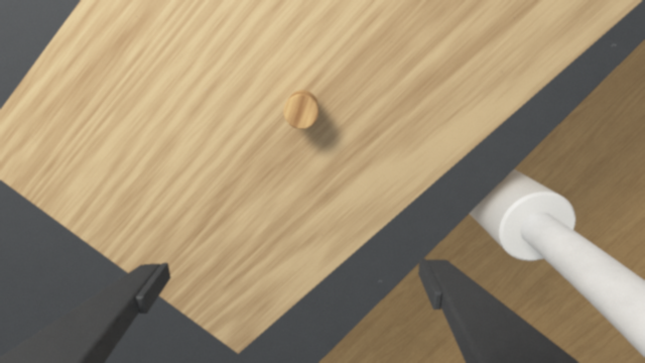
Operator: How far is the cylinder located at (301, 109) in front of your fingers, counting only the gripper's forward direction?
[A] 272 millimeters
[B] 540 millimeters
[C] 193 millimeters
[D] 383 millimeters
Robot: [A] 272 millimeters
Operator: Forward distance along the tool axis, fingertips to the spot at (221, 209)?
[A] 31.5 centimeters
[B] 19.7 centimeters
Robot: [A] 31.5 centimeters
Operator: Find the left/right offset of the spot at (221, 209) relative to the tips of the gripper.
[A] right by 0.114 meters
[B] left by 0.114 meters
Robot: [B] left by 0.114 meters
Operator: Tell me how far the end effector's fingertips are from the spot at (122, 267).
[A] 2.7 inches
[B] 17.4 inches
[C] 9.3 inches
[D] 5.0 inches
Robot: [B] 17.4 inches
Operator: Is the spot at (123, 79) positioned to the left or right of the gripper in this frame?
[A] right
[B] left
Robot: [B] left
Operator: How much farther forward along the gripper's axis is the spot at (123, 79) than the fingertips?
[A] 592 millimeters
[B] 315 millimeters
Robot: [B] 315 millimeters
